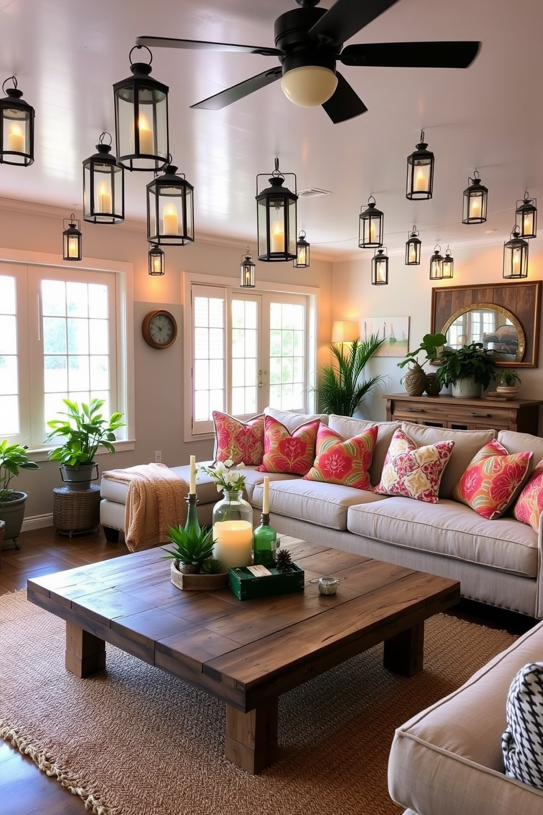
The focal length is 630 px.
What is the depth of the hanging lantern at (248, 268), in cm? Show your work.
Endpoints: (247, 248), (247, 288)
Physical span ≈ 35.8 cm
Apparent span = 288 − 248 = 40 px
Distance from the camera = focal length × physical span / apparent span = 630 × 35.8 / 40 = 563.9 cm
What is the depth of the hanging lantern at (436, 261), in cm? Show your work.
Endpoints: (436, 245), (435, 280)
Physical span ≈ 31.0 cm
Apparent span = √((436 − 435)² + (280 − 245)²) = 35 px
Distance from the camera = focal length × physical span / apparent span = 630 × 31.0 / 35 = 558.0 cm
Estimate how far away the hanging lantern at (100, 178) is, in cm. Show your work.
Endpoints: (103, 131), (104, 224)
Physical span ≈ 31.5 cm
Apparent span = √((104 − 103)² + (224 − 131)²) = 93 px
Distance from the camera = focal length × physical span / apparent span = 630 × 31.5 / 93 = 213.4 cm
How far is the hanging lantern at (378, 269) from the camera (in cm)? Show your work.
Endpoints: (380, 247), (379, 285)
Physical span ≈ 29.9 cm
Apparent span = √((380 − 379)² + (285 − 247)²) = 38 px
Distance from the camera = focal length × physical span / apparent span = 630 × 29.9 / 38 = 495.7 cm
